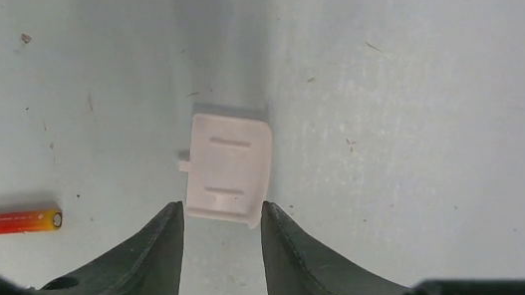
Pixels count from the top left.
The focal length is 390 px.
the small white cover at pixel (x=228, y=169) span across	41 mm
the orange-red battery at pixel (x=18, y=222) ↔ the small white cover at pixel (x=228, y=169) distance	105 mm
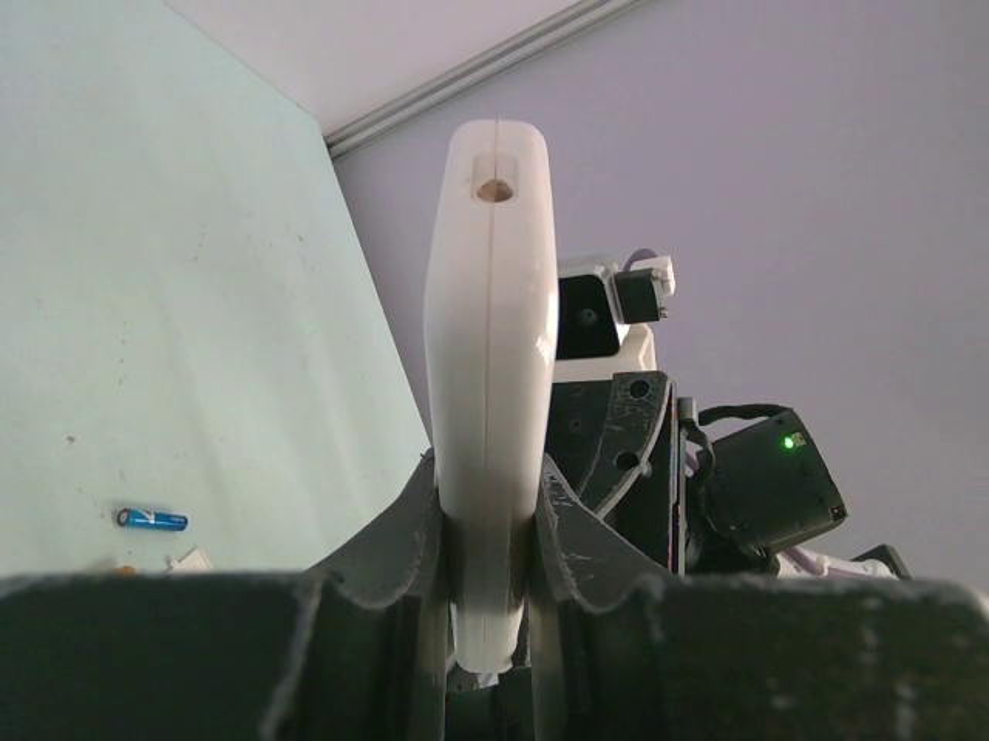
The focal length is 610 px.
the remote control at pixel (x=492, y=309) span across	18 mm
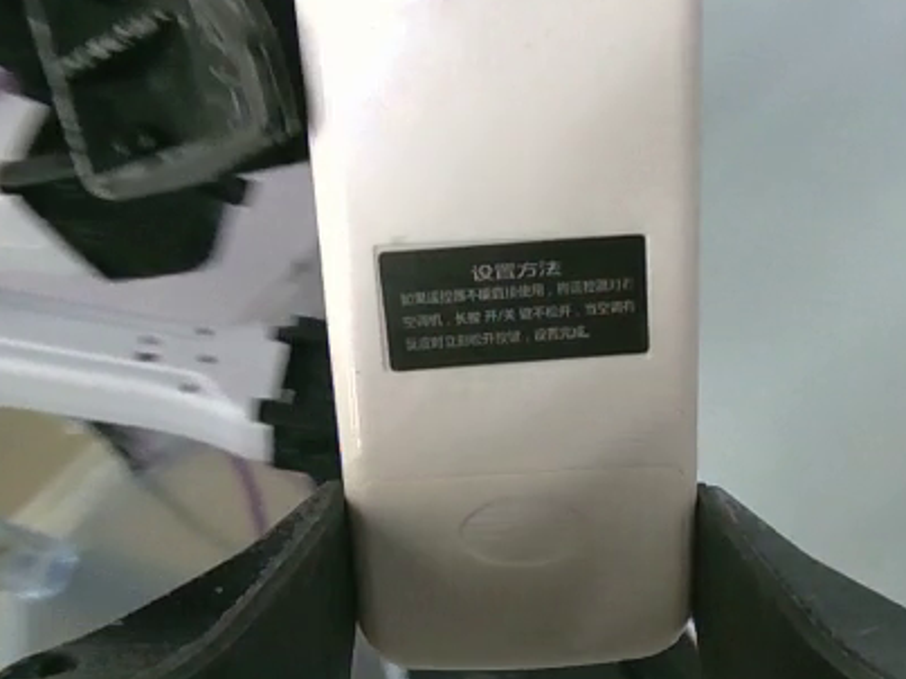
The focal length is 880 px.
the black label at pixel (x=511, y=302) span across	16 mm
